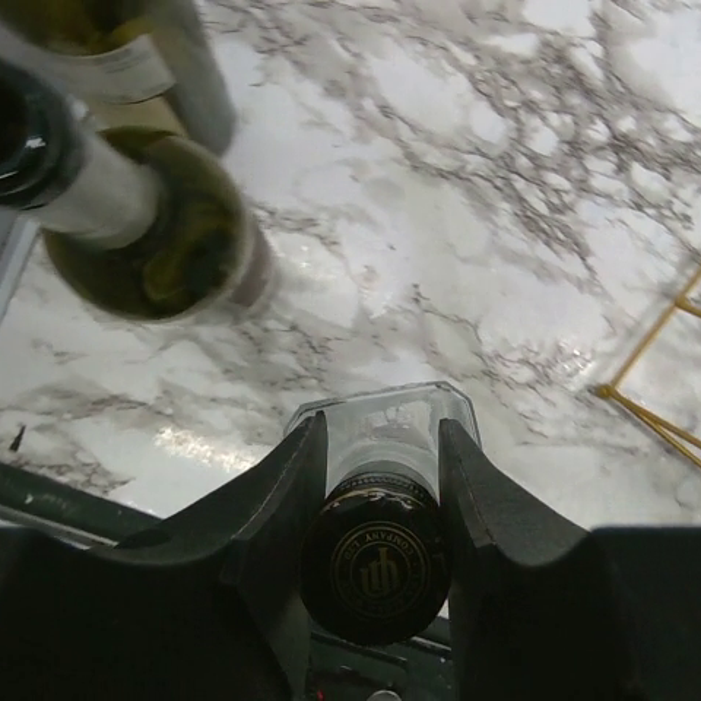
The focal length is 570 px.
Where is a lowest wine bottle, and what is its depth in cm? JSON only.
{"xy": [152, 237], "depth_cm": 18.7}
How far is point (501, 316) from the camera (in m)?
0.43
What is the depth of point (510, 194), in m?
0.42
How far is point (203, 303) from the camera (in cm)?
22.5
